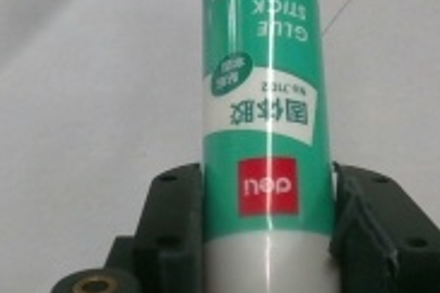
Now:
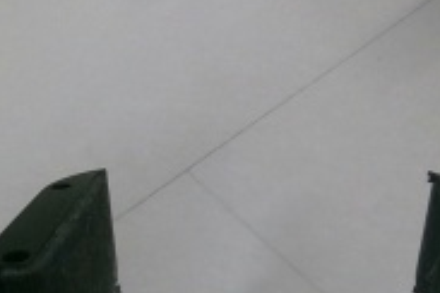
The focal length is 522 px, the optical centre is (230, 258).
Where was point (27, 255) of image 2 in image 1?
on the gripper
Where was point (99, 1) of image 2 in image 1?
out of view
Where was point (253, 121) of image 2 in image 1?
out of view
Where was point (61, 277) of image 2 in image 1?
on the gripper
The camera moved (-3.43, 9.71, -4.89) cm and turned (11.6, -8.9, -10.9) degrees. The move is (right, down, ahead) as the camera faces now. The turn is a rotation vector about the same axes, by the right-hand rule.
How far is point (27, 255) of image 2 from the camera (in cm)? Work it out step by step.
In image 1: it moves with the camera, so can't triangulate
Estimated depth ≈ 7.8 cm
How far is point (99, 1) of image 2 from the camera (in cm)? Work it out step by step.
In image 1: out of view, so can't triangulate
Estimated depth ≈ 21.5 cm
